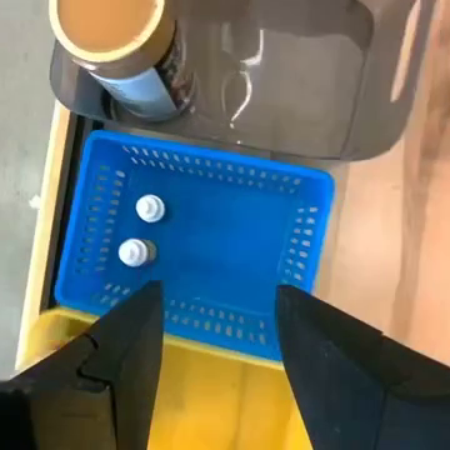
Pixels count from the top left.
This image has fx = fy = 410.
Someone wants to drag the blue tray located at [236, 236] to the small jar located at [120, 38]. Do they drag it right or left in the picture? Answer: left
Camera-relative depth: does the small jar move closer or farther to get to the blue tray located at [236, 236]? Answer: farther
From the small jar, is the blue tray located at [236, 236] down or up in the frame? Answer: down
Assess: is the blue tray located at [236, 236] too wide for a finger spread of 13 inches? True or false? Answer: false
